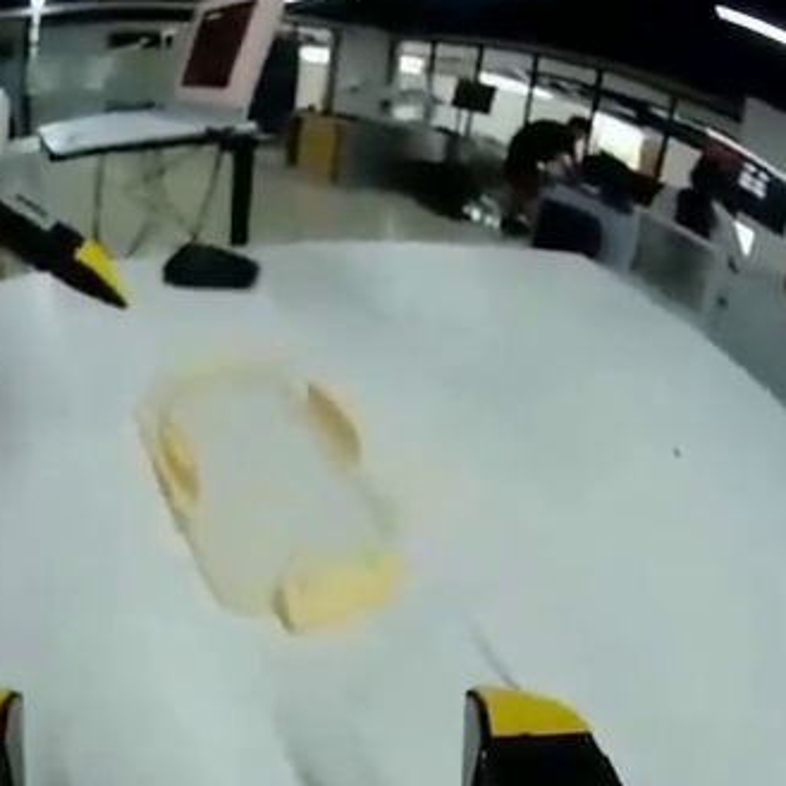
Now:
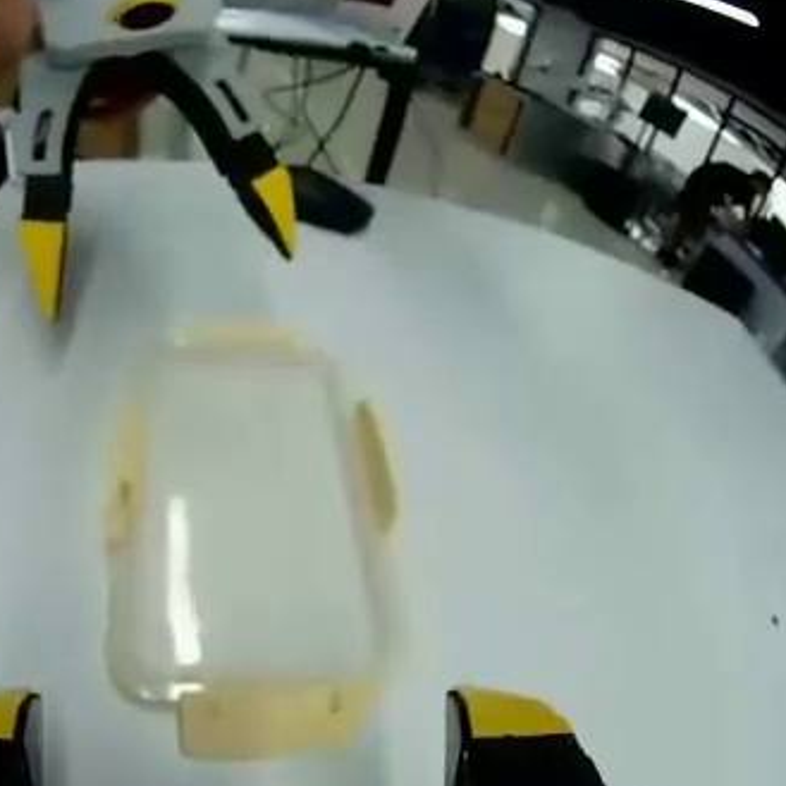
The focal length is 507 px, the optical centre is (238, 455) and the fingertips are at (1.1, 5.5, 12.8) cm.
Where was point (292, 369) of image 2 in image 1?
[250, 386]
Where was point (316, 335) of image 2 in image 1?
[257, 364]
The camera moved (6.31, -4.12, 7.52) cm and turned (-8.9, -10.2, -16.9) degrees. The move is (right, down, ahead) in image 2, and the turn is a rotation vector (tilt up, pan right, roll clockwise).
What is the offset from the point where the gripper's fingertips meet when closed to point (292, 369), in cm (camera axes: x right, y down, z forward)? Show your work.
Match in image 1: (250, 386)
Lens distortion: small
Without the rotation = (250, 386) rotated by (8.9, 10.2, 16.9) degrees = (375, 322)
Parallax in x = 375 - 292 = 83 px
Pixels from centre = 375 - 238 = 137 px
Depth = (focal length · move right - pixels from centre · move ahead) / parallax = (507 · 6.31 - 137 · 7.52) / 83 = (3199.17 - 1030.24) / 83 = 2168.93 / 83 = 26.1 cm
Right of the camera = (x - centre x) · depth / focal length = (292 - 238) · 26.1 / 507 = 2.8 cm
Down from the camera = (y - centre y) · depth / focal length = (369 - 455) · 26.1 / 507 = -4.4 cm
From the fingertips = (right, down, depth) - fingertips = (2.8, -4.4, 26.1) - (1.1, 5.5, 12.8) = (1.7, -9.9, 13.3) cm
Between the fingers? no
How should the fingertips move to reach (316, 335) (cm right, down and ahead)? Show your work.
Match in image 1: (257, 364)
Lens distortion: small
Without the rotation = (257, 364) rotated by (8.9, 10.2, 16.9) degrees = (390, 301)
Parallax in x = 390 - 316 = 74 px
Pixels from centre = 390 - 238 = 152 px
Depth = (focal length · move right - pixels from centre · move ahead) / parallax = (507 · 6.31 - 152 · 7.52) / 74 = (3199.17 - 1143.04) / 74 = 2056.13 / 74 = 27.8 cm
Right of the camera ≈ 4.4 cm
Down from the camera ≈ -6.8 cm
From the fingertips = (right, down, depth) - fingertips = (4.4, -6.8, 27.8) - (1.1, 5.5, 12.8) = (3.3, -12.3, 15.0) cm
Between the fingers? no
